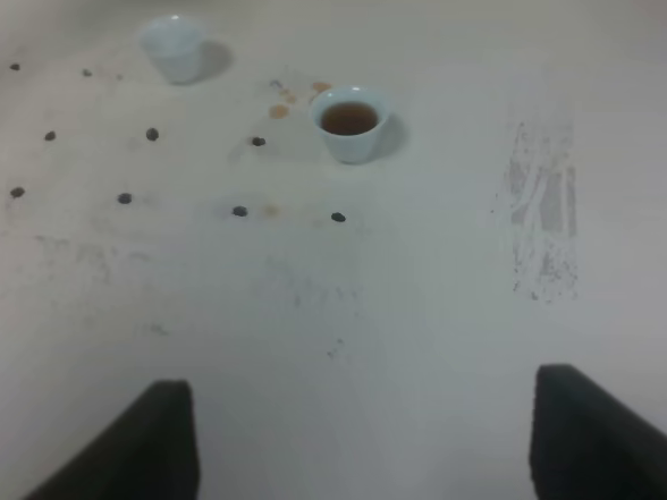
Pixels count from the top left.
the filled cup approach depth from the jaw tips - 16.2 in
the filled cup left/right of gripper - right
